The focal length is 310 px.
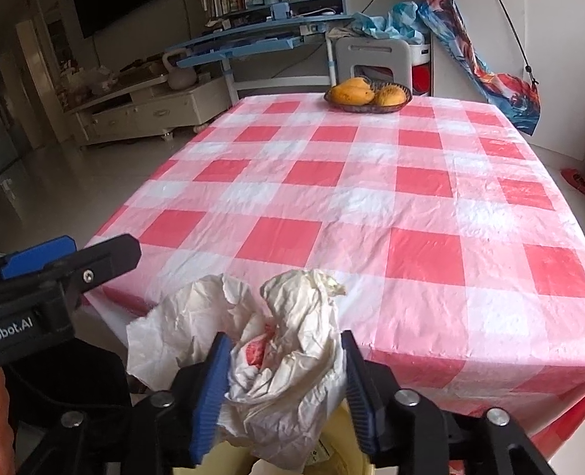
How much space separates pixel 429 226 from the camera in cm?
23.0

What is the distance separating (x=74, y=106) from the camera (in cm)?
195.9

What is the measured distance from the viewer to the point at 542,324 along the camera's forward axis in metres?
0.142

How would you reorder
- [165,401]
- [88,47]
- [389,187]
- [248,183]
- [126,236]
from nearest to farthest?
[165,401], [126,236], [389,187], [248,183], [88,47]

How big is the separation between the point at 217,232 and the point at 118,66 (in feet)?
8.399

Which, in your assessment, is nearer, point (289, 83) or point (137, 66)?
point (289, 83)

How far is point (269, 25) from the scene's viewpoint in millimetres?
937

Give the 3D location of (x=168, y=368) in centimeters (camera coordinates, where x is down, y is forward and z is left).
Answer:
(6.2, 13.1, 6.0)

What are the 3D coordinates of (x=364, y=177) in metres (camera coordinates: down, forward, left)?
(-0.060, 0.299, -0.071)

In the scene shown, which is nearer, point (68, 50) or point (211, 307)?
point (211, 307)

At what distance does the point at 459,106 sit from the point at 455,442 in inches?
20.90

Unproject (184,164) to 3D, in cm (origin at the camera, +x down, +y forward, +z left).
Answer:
(-9.9, 38.8, 14.3)

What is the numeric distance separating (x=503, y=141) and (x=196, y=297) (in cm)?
41.8

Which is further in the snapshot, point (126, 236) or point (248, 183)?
point (248, 183)

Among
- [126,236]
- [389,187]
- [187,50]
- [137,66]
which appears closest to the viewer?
[126,236]

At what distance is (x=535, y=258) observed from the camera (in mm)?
183

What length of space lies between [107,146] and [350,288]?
2587 mm

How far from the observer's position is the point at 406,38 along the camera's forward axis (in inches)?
38.23

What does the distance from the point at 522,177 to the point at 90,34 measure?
2936 mm

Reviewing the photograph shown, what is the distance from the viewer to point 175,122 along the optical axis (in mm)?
1631

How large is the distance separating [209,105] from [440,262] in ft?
5.507

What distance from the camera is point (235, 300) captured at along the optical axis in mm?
134

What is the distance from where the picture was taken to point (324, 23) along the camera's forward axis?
1.034 metres
